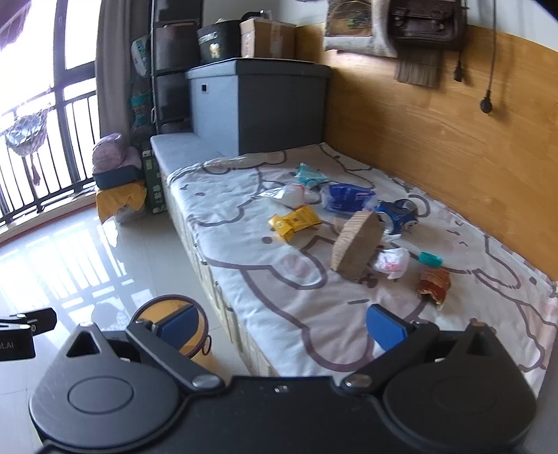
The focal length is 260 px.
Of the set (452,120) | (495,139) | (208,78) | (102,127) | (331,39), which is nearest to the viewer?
(495,139)

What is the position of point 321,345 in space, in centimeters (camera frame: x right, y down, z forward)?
(4.8, 13.4, 32.2)

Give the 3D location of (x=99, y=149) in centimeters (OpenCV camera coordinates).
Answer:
(-109.8, -55.7, 117.8)

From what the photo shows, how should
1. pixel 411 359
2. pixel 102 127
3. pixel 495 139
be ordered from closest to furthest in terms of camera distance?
pixel 411 359 < pixel 495 139 < pixel 102 127

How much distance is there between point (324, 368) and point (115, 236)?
1.58m

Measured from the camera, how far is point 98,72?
1.17m

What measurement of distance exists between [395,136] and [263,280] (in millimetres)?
605

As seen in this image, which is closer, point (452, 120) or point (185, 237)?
point (452, 120)

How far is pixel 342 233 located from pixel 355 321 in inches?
6.28

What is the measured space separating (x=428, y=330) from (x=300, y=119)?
0.91 metres

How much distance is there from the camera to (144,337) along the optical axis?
0.245ft

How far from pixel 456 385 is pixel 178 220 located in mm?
1216

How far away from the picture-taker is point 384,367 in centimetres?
6.1

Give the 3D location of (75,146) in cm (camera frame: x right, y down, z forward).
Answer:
(-166.2, -76.6, 145.5)

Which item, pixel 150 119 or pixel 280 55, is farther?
pixel 150 119

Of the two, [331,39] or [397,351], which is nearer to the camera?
[397,351]

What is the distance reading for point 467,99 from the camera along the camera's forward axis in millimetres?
456

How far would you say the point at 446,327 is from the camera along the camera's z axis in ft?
1.10

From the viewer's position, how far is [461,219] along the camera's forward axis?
0.58 m

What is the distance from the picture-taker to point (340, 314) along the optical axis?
0.37 metres

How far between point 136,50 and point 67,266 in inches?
57.69

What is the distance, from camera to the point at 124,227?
1477 millimetres

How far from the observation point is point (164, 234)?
1.42m
